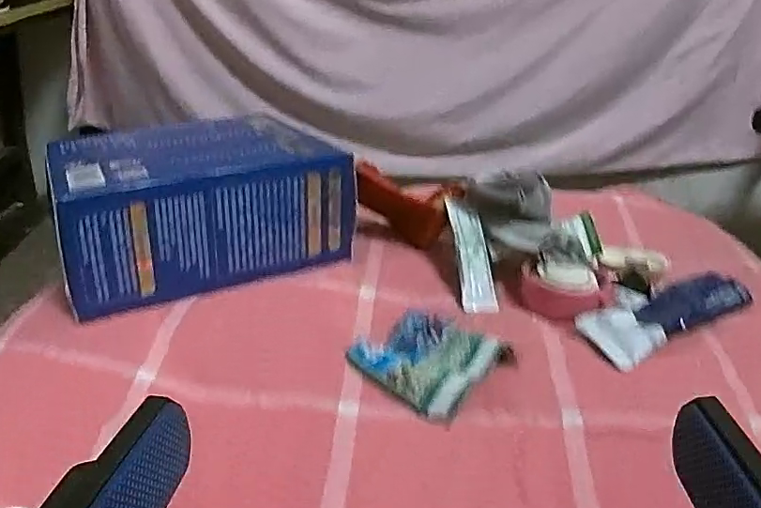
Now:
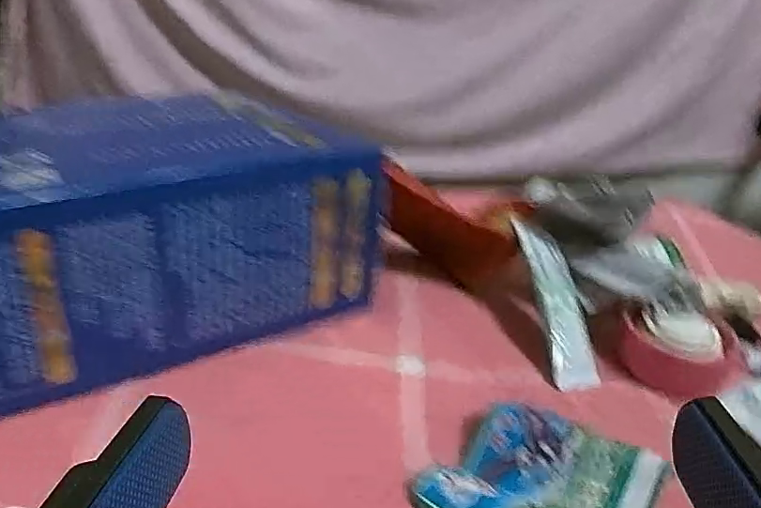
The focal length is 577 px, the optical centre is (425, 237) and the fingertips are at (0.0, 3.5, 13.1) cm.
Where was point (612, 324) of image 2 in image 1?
[516, 271]
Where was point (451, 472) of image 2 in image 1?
[373, 345]
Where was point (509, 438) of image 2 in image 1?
[414, 328]
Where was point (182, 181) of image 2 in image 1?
[224, 175]
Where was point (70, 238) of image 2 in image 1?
[156, 207]
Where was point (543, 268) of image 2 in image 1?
[462, 231]
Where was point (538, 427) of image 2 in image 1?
[431, 322]
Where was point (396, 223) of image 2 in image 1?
[370, 204]
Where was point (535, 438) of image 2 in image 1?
[428, 327]
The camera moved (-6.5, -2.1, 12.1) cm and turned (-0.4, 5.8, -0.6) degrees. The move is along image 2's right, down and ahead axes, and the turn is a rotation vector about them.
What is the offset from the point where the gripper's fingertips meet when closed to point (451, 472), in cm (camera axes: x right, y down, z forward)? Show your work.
Match in image 1: (373, 345)
Lens distortion: small
Without the rotation = (373, 345) rotated by (0.4, -5.8, 0.6) degrees = (312, 342)
Shift in x = 312 − 451 = -139 px
Pixels from centre = 312 − 425 = -113 px
Depth = (focal length × move right − pixels from centre × move ahead) / shift = (577 × (-6.5) − (-113) × 12.1) / (-139) = (-3750.5 − (-1367.3)) / (-139) = -2383.2 / (-139) = 17.1 cm
Right of the camera ≈ 0.8 cm
Down from the camera ≈ 7.4 cm
From the fingertips = (right, down, depth) − fingertips = (0.8, 7.4, 17.1) − (0.0, 3.5, 13.1) = (0.8, 3.9, 4.0) cm
Would closing now pinch that exact spot? no
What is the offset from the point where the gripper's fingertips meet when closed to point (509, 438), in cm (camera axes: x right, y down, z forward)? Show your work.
Match in image 1: (414, 328)
Lens distortion: small
Without the rotation = (414, 328) rotated by (0.4, -5.8, 0.6) degrees = (354, 324)
Shift in x = 354 − 509 = -155 px
Pixels from centre = 354 − 425 = -71 px
Depth = (focal length × move right − pixels from centre × move ahead) / shift = (577 × (-6.5) − (-71) × 12.1) / (-155) = (-3750.5 − (-859.1)) / (-155) = -2891.4 / (-155) = 18.7 cm
Right of the camera ≈ 2.8 cm
Down from the camera ≈ 6.8 cm
From the fingertips = (right, down, depth) − fingertips = (2.8, 6.8, 18.7) − (0.0, 3.5, 13.1) = (2.8, 3.3, 5.6) cm
Would closing now pinch that exact spot? no
